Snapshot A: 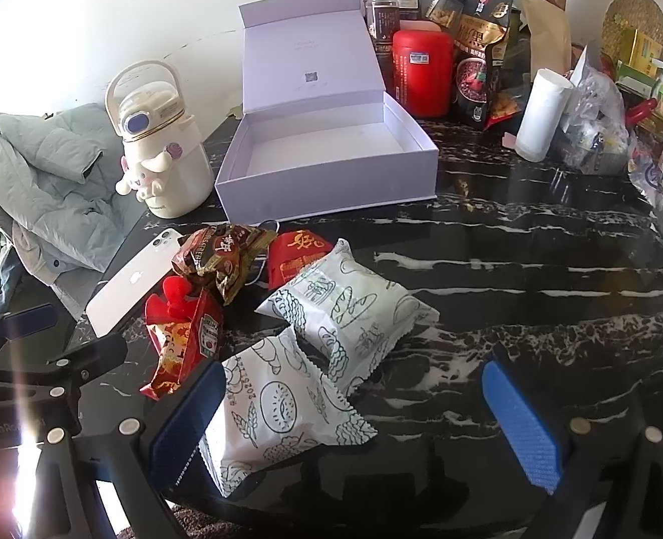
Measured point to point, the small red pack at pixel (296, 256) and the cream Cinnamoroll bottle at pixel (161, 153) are 18.3 centimetres apart.
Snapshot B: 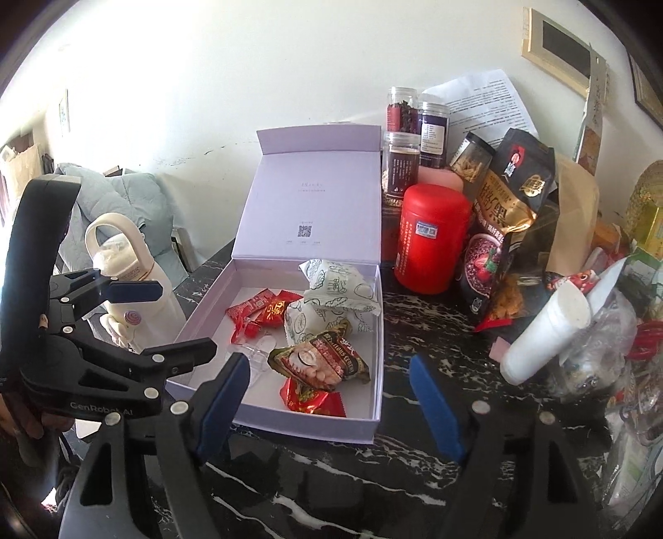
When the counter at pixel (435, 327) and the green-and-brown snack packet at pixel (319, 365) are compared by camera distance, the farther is the counter.
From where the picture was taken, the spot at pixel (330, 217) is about 37.3 centimetres away.
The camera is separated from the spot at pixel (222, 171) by 65.0 centimetres.
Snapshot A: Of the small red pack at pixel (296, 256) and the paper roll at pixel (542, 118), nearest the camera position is the small red pack.
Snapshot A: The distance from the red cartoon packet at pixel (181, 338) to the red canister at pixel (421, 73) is 48.9 centimetres.
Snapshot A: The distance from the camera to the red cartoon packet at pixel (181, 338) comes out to 20.7 centimetres.
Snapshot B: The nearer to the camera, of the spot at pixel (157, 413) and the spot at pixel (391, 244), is the spot at pixel (157, 413).
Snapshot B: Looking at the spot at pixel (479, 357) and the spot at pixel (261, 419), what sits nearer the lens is the spot at pixel (261, 419).
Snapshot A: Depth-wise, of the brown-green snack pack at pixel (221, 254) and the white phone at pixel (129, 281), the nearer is the brown-green snack pack.
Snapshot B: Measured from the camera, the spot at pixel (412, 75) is 35.6 centimetres away.
